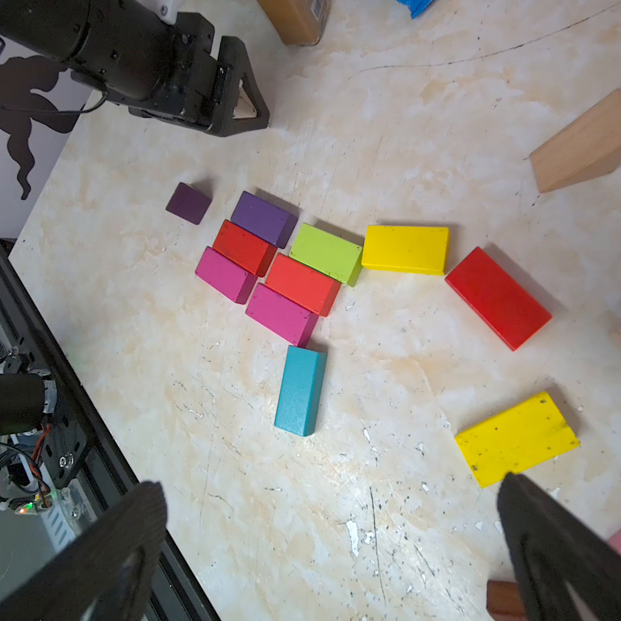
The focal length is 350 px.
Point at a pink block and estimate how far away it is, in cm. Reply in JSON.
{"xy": [271, 309], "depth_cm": 29.6}
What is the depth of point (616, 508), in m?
0.196
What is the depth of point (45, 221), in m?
0.500
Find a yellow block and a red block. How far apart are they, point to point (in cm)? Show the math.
Yellow block: pixel (523, 436), depth ~ 20.6 cm
Red block: pixel (489, 290), depth ~ 22.6 cm
Difference in the image plane ~ 8.2 cm
Depth difference = 22.6 - 20.6 = 2.0 cm
Straight-line distance = sqrt(difference in the image plane**2 + depth difference**2) = sqrt(8.2**2 + 2.0**2) = 8.4 cm
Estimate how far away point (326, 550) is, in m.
0.260
